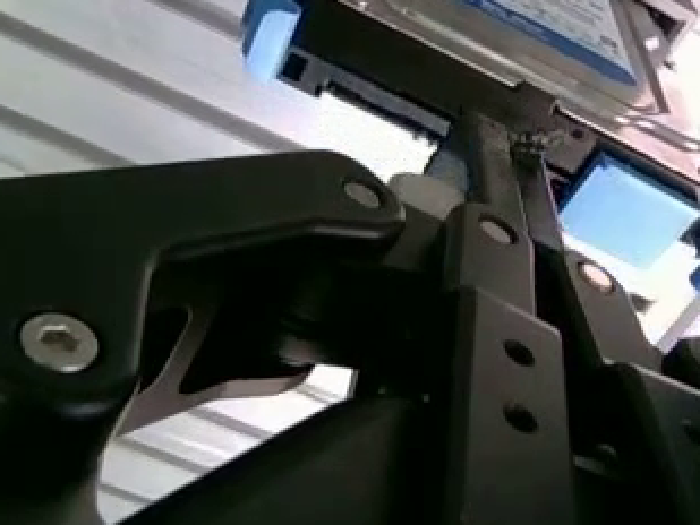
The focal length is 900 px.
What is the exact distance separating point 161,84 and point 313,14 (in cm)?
19.8

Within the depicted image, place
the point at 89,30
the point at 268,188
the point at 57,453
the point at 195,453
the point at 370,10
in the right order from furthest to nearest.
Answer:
the point at 195,453
the point at 89,30
the point at 370,10
the point at 268,188
the point at 57,453

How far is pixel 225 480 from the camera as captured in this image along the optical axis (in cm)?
7.4

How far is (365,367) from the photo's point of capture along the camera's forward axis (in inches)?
4.41

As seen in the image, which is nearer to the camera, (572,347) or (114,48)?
(572,347)

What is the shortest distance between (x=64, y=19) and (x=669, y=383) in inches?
12.18

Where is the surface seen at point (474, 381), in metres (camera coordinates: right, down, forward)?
(0.012, 0.011, 0.085)

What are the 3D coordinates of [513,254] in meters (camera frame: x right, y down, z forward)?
(0.021, -0.001, 0.116)

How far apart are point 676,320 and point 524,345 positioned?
33.1cm

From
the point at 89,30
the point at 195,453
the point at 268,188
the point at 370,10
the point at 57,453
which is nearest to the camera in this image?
the point at 57,453

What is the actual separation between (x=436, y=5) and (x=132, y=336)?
132mm

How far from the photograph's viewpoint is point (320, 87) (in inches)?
7.33

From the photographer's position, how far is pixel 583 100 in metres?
0.187

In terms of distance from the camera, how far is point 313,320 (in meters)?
0.110

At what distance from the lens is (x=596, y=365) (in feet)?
0.344

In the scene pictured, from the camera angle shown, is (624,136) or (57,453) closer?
(57,453)

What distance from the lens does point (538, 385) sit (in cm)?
8.9

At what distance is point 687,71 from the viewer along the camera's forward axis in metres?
0.328

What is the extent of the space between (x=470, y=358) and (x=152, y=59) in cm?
29.4

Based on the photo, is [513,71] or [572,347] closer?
[572,347]

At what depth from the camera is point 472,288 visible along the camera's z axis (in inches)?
3.93

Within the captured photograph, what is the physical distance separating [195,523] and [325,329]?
0.145 ft

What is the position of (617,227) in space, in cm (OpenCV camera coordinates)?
(5.8, -0.8, 19.1)
